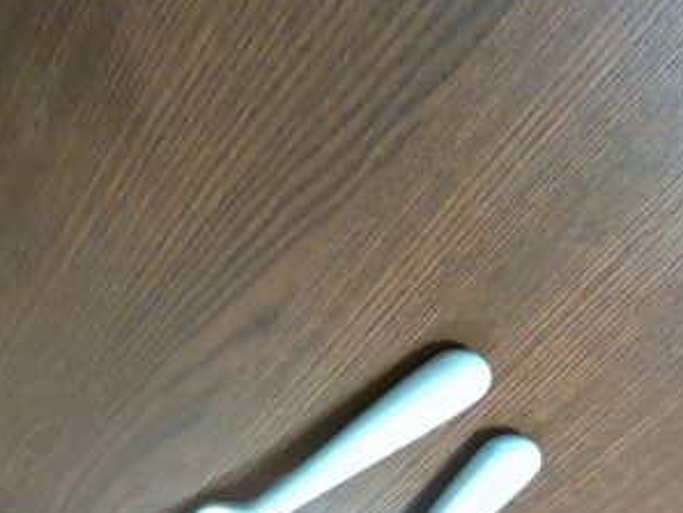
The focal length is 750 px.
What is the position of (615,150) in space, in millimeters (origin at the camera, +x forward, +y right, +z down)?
(217, 79, -31)

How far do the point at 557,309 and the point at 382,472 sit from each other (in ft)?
0.29

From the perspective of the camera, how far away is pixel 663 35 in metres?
0.20

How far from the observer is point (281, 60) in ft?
0.68

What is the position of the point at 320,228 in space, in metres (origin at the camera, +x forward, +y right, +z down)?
(0.231, -0.007, -0.009)

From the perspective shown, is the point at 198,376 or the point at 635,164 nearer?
the point at 635,164

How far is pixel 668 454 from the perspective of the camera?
0.27m

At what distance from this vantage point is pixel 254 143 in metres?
0.22

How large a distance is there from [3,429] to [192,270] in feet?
0.34

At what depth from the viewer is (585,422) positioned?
0.26m

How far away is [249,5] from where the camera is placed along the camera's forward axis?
20.2 cm

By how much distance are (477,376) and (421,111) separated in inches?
3.52

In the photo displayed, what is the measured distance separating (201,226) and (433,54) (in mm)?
87

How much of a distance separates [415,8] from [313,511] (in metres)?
0.19

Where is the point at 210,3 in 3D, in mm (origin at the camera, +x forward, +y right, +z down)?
(202, -36, -69)

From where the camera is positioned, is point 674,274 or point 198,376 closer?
point 674,274

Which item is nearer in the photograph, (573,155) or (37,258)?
(573,155)

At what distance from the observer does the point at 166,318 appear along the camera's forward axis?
9.77 inches

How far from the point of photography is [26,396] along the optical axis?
0.27m

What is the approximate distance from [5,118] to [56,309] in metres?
0.07

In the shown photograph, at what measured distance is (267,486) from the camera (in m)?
0.28
